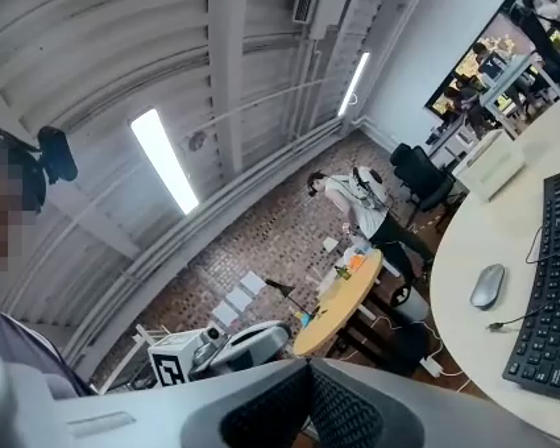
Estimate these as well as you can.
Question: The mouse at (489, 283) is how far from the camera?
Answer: 235 mm

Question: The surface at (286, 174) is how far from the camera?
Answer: 3538 mm

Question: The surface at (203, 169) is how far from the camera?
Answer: 2724 mm

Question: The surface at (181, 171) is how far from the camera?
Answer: 1658 mm

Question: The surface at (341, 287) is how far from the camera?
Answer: 1403 mm

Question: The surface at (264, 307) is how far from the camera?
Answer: 2468 mm

